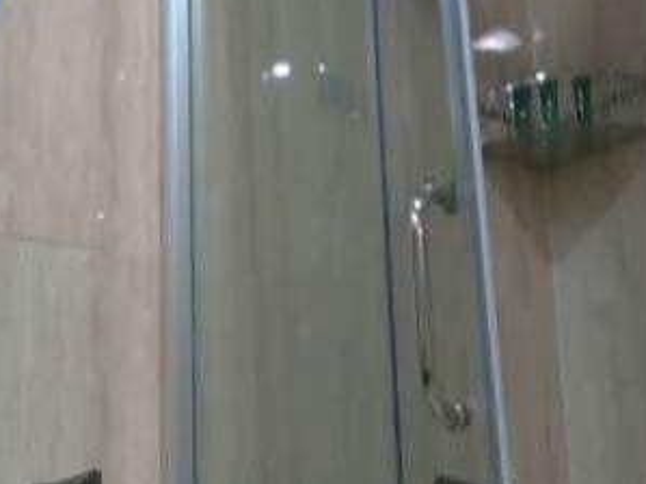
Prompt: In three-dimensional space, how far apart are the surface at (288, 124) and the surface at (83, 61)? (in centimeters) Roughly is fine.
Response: 31 centimetres.

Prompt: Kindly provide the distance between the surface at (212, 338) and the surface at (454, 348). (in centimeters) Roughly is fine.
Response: 36 centimetres.

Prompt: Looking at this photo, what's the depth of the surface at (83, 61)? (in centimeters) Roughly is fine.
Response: 92 centimetres.

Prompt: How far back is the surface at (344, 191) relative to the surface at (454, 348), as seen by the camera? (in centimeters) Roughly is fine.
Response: 10 centimetres.

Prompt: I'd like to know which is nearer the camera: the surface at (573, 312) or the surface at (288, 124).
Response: The surface at (288, 124).

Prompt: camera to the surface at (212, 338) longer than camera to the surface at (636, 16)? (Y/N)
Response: N.

